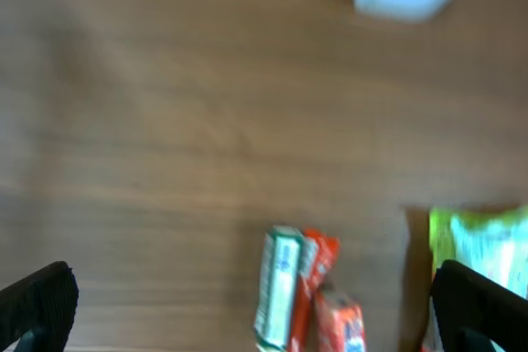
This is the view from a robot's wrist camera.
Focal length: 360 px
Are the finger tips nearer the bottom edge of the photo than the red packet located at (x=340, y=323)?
No.

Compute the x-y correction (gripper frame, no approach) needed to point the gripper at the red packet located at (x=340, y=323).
Move 3in right and 7in down.

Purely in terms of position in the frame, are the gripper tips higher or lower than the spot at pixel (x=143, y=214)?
In the frame, the gripper tips appear lower than the spot at pixel (x=143, y=214).

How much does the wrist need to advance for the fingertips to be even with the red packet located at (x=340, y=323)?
5in.

